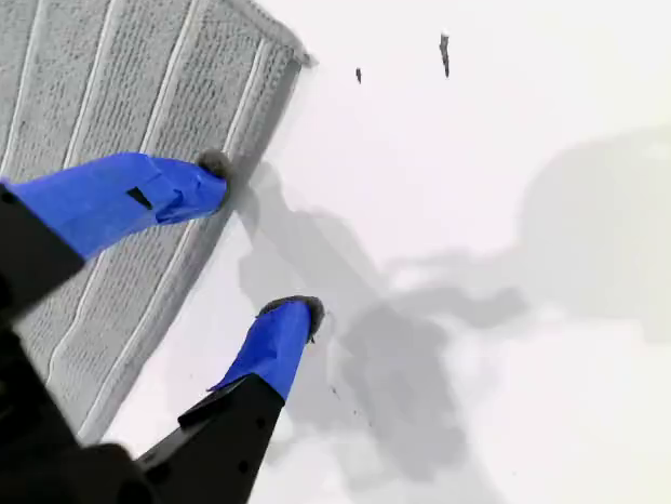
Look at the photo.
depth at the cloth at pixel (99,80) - 0.168m
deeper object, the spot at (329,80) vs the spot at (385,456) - The spot at (385,456)
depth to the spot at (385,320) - 0.160m
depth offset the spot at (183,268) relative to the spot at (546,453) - 0.031m
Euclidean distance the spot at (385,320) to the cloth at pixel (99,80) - 0.126m
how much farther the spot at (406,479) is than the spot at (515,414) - 0.026m
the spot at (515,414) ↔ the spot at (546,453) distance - 0.016m
